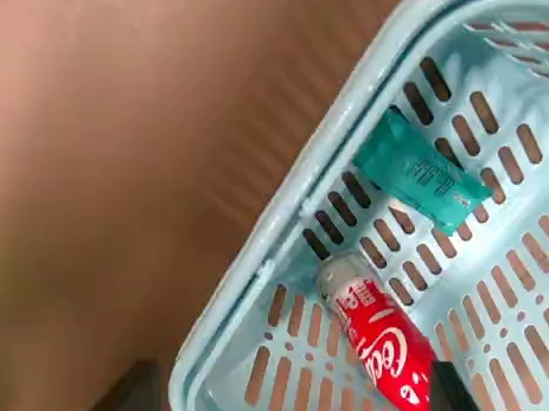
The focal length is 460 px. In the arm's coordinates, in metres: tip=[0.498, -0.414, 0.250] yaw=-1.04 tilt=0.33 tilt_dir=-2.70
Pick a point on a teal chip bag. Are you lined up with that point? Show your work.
Teal chip bag: pixel (395, 159)
Going straight down, the gripper lands at: (326, 145)
Offset right in the image: about 0.054 m
Offset up in the image: about -0.003 m
Image right, in the arm's axes = (cos(yaw), sin(yaw)) = (cos(-1.04), sin(-1.04)) = (0.506, -0.862)
Image up, in the arm's axes = (-sin(yaw), cos(yaw)) = (0.862, 0.506)
Move = offset right * image right + offset up * image up = 0.054 * (0.506, -0.862) + (-0.003) * (0.862, 0.506) = (0.025, -0.048) m
Goal = tip + move = (0.498, -0.414) + (0.025, -0.048) = (0.523, -0.462) m
Distance to move = sqrt(0.025^2 + (-0.048)^2) = 0.054 m
Lined up (within 0.02 m)? 0.054 >= 0.02, so no
